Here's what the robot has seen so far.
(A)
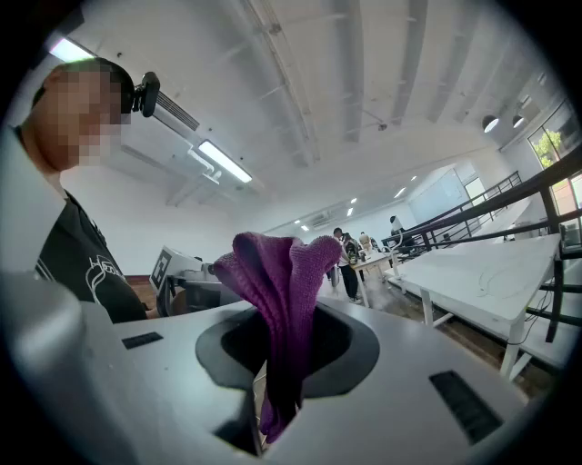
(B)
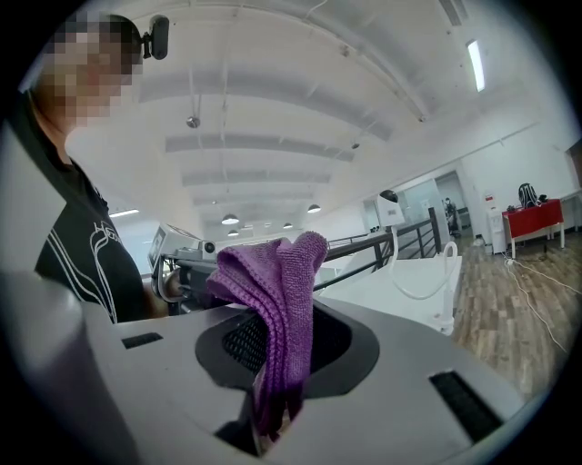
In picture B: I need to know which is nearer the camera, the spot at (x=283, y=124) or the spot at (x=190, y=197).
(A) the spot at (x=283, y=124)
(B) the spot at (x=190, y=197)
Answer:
(A)
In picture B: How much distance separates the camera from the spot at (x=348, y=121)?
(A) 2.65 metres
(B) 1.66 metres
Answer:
(A)
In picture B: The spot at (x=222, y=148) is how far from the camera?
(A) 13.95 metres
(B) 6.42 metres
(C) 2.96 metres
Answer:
(C)
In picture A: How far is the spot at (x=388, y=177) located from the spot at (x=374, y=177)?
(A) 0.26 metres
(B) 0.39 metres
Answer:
(B)
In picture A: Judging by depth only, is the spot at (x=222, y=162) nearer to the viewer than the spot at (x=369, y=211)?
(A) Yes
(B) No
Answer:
(A)
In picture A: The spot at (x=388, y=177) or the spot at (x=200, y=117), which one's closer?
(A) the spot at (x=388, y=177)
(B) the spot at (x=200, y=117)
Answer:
(B)
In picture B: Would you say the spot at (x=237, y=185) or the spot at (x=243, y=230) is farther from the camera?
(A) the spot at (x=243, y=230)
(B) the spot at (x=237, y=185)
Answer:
(A)
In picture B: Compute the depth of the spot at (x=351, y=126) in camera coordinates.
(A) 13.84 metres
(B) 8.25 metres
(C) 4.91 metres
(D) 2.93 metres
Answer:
(D)
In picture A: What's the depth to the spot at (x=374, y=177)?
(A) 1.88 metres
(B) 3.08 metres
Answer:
(B)
